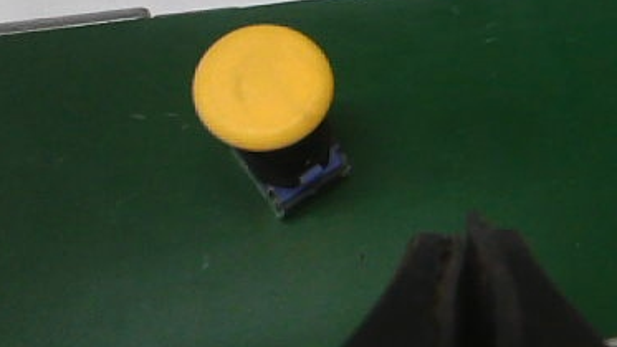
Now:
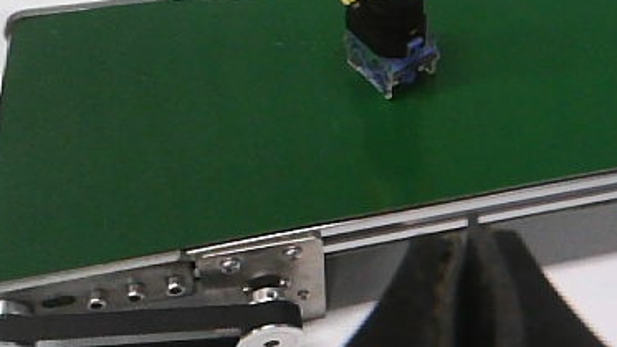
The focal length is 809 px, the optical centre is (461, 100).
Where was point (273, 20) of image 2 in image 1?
hidden
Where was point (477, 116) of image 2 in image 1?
[533, 227]
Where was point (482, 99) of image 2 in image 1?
[540, 200]
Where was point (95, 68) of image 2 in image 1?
[45, 128]
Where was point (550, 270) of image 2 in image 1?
out of view
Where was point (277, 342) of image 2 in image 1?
out of view
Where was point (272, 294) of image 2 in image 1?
out of view
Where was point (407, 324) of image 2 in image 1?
on the gripper
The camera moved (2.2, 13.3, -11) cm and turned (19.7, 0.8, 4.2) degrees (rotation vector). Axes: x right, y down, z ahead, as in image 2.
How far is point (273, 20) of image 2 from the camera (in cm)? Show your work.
In image 1: hidden, so can't triangulate
Depth ≈ 40.6 cm
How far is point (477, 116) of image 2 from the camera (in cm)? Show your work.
In image 1: (533, 227)
Lens distortion: small
With the camera's turn undone = (533, 227) rotated by (-19.7, -0.8, -4.2) degrees = (551, 534)
Shift in y = 534 - 116 = 418 px
Pixels from centre = 534 - 100 = 434 px
Depth = (focal length * move down - pixels from centre * move ahead) / shift = (809 * 13.3 - 434 * (-11)) / 418 = (10759.7 - (-4774)) / 418 = 15533.7 / 418 = 37.2 cm
